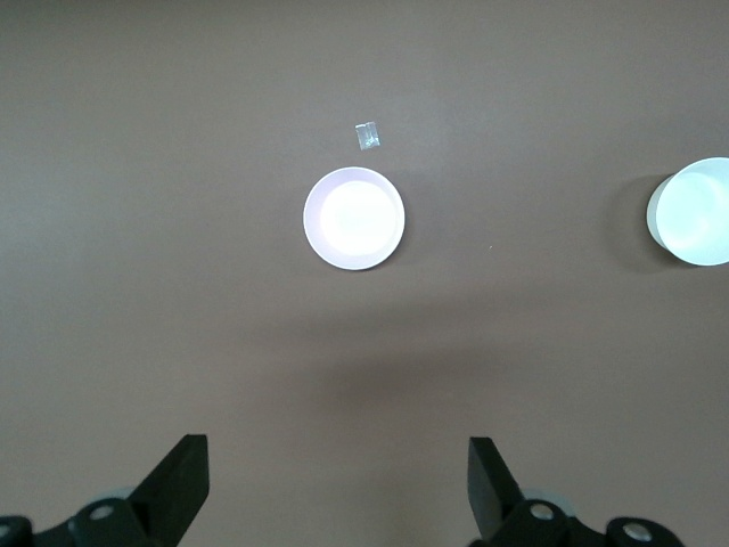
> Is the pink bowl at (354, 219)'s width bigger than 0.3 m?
nope
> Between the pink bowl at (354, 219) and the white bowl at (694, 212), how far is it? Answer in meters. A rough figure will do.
approx. 0.41 m
